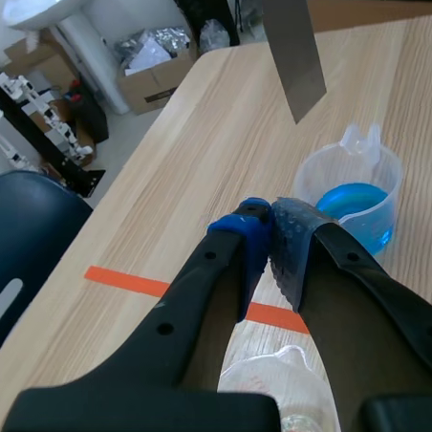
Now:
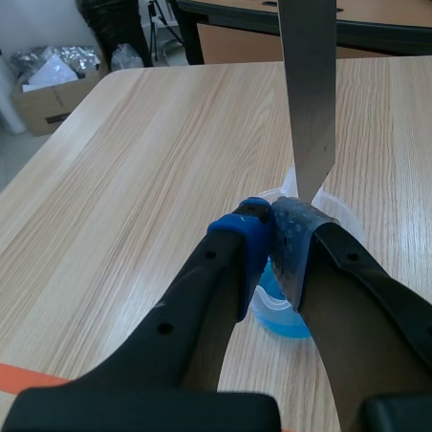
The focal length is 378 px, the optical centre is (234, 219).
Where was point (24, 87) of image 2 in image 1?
[126, 71]
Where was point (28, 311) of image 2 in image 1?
[156, 244]
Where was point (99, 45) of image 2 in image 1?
[188, 24]
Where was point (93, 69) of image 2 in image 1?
[183, 47]
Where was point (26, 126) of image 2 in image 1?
[129, 107]
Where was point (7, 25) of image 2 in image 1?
[109, 16]
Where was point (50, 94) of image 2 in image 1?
[148, 75]
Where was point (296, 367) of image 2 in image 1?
hidden
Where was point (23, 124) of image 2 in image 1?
[127, 105]
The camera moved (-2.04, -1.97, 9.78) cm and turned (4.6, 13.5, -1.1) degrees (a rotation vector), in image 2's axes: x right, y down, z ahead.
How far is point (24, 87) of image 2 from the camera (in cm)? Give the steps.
In image 1: (126, 71)
Lens distortion: small
With the camera's turn undone = (126, 71) rotated by (-4.6, -13.5, 1.1) degrees = (29, 89)
Shift in x = 29 − 24 = 5 px, too small to triangulate
Depth ≈ 200.2 cm
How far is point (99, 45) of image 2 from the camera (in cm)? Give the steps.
In image 1: (188, 24)
Lens distortion: small
With the camera's turn undone = (188, 24) rotated by (-4.6, -13.5, 1.1) degrees = (100, 50)
Shift in y = 50 − 45 = 5 px, too small to triangulate
Depth ≈ 220.3 cm
